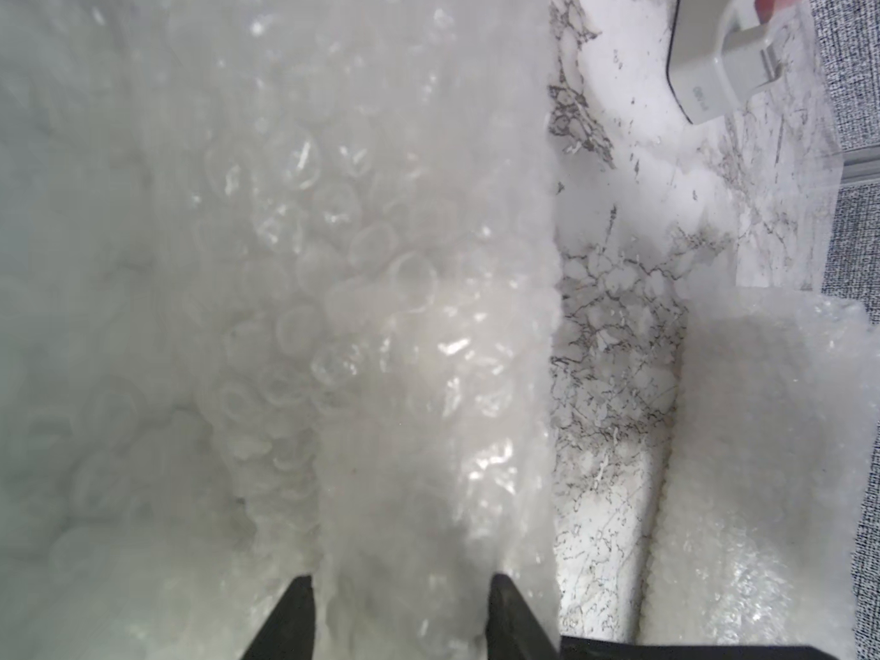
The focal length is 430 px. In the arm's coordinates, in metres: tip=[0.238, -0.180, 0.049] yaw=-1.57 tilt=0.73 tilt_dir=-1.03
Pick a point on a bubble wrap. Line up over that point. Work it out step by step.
Bubble wrap: pixel (790, 365)
Where the gripper would land: (384, 595)
Gap right in the image ≈ 0.267 m
Gap up in the image ≈ 0.027 m
Image right, in the arm's axes = (cos(yaw), sin(yaw)) = (cos(-1.57), sin(-1.57)) = (0.001, -1.000)
Image up, in the arm's axes = (-sin(yaw), cos(yaw)) = (1.000, 0.001)
Move = gap right * image right + gap up * image up = 0.267 * (0.001, -1.000) + 0.027 * (1.000, 0.001) = (0.027, -0.267) m
Target = tip + move = (0.238, -0.180) + (0.027, -0.267) = (0.265, -0.447) m
Distance to move = sqrt(0.027^2 + (-0.267)^2) = 0.268 m
Lined up before moving (within 0.02 m)? 0.268 >= 0.02, so no
